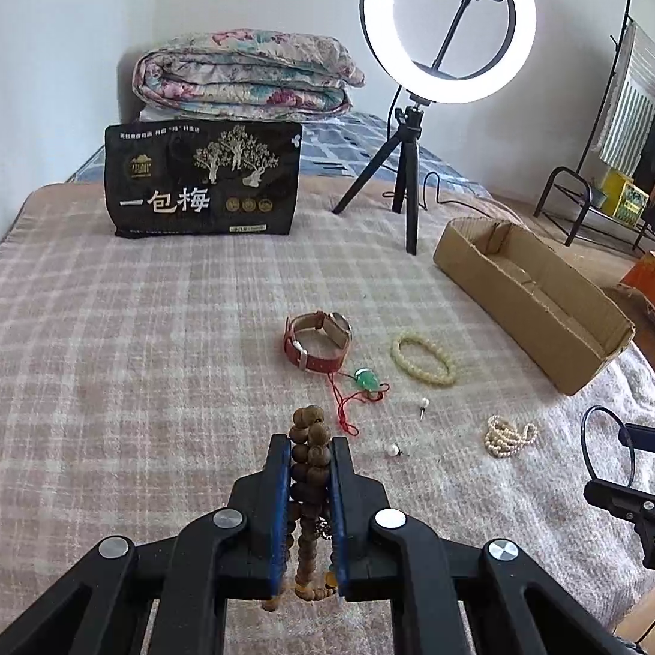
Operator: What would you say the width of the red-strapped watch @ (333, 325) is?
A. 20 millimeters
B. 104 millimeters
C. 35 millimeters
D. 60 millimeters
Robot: D. 60 millimeters
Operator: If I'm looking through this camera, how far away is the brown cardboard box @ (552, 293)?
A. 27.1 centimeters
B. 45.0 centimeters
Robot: B. 45.0 centimeters
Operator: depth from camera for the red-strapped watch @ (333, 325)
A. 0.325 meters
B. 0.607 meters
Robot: A. 0.325 meters
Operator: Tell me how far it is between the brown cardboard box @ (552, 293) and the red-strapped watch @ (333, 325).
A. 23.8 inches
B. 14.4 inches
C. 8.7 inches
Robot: B. 14.4 inches
